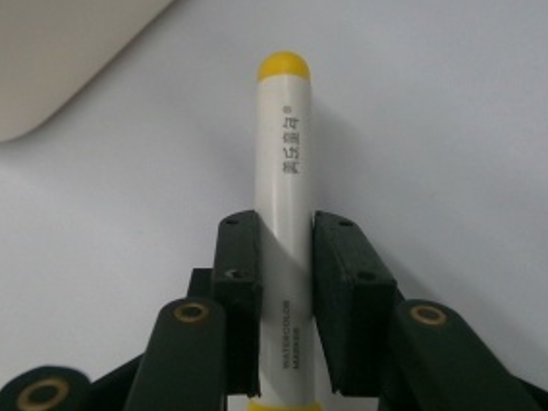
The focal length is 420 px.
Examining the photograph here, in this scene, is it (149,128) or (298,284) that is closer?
(298,284)

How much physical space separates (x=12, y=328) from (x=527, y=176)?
17.7 cm

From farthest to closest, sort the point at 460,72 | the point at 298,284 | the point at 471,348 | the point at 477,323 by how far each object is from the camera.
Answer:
the point at 460,72 → the point at 477,323 → the point at 298,284 → the point at 471,348

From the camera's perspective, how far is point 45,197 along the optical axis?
0.490 feet

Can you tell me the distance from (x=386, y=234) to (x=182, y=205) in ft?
0.225

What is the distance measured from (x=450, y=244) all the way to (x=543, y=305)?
0.030m

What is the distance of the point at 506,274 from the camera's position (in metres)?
0.130

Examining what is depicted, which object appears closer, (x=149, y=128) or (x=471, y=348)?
(x=471, y=348)

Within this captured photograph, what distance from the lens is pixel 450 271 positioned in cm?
13.1

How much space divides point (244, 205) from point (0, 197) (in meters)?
0.093

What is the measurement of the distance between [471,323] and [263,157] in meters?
0.080

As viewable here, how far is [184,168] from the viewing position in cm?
14.8

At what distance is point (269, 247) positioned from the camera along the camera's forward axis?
3.66 inches

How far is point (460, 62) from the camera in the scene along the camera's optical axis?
0.154 m

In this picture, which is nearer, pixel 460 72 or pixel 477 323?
pixel 477 323

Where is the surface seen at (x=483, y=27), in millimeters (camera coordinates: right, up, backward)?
(75, 64, -158)

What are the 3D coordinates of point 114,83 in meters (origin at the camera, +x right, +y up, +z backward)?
(-0.063, 0.048, -0.162)

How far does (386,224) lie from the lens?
13.7cm

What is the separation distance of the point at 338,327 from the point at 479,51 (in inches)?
4.93

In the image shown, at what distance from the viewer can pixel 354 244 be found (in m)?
0.085

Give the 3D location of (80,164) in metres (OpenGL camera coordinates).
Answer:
(-0.073, 0.015, -0.153)

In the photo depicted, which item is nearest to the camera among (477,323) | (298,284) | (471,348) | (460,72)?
(471,348)

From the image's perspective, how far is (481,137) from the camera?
14.4 cm
